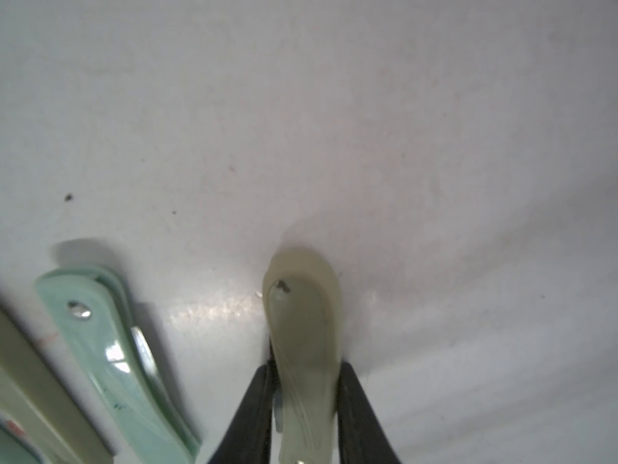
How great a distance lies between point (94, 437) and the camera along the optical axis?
111 millimetres

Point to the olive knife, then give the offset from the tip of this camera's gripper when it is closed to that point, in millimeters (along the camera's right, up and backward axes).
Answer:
(304,322), offset (0, 26, 19)

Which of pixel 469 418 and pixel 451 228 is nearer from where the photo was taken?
pixel 451 228

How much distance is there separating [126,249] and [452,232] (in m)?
0.09

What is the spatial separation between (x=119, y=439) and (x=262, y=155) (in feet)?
0.45

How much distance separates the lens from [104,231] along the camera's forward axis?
7.4cm

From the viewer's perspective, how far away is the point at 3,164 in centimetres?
6.7

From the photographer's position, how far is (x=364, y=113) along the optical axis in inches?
2.40

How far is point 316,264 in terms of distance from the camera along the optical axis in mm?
75

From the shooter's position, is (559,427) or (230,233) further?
(559,427)

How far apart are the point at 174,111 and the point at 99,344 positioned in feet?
0.24

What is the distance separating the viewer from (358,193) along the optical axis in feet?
0.23

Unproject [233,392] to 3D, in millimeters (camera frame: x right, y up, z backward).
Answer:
(-29, -57, -99)

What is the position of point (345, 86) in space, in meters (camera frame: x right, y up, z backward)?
(0.008, 0.031, -0.059)

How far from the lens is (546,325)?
0.274 ft

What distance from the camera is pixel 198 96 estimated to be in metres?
0.06

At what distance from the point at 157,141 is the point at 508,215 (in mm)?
92

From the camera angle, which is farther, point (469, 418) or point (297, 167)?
point (469, 418)
